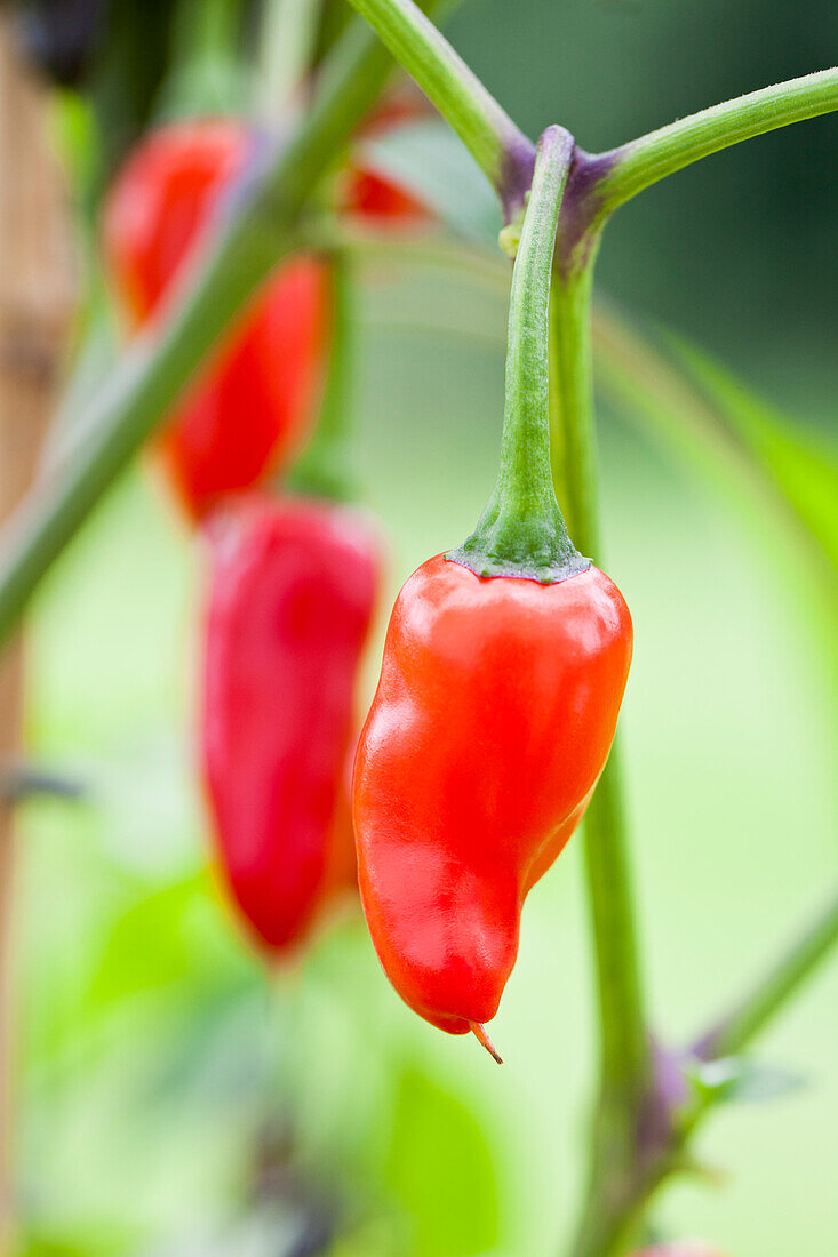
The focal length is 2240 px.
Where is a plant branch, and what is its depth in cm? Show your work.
Location: (608, 792)
Edges: (571, 277), (633, 1101)
Size in pixels = √((633 - 571)² + (1101 - 277)²) = 826 px
True size ≈ 9.7 cm
Depth = focal length · true size / size in pixels = 2240 · 9.7 / 826 = 26.3 cm
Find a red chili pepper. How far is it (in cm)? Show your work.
Location: (491, 701)
Edges: (440, 1027), (566, 135)
Size in pixels = √((566 - 440)² + (1027 - 135)²) = 901 px
True size ≈ 8.4 cm
Depth = focal length · true size / size in pixels = 2240 · 8.4 / 901 = 20.9 cm
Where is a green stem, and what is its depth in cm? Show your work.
Location: (527, 402)
Edges: (516, 576), (550, 127)
Size in pixels = √((550 - 516)² + (576 - 127)²) = 450 px
True size ≈ 4.2 cm
Depth = focal length · true size / size in pixels = 2240 · 4.2 / 450 = 20.9 cm
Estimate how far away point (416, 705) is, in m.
0.21
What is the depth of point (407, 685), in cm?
21.3
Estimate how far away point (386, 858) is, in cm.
21.1
